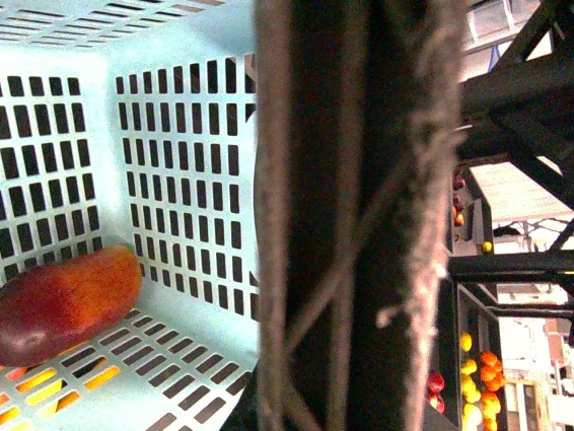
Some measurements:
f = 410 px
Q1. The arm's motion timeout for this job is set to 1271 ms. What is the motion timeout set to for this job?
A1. The motion timeout is set to 1271 ms.

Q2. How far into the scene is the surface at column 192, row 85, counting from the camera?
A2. 265 mm

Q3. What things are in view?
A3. A pale slotted basket with a dark red oval fruit in it, a large dark blurry object up close, dark bars, and small red, orange and yellow items in the background.

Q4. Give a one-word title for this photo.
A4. Basket

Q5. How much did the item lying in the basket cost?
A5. Can't tell from the photo.

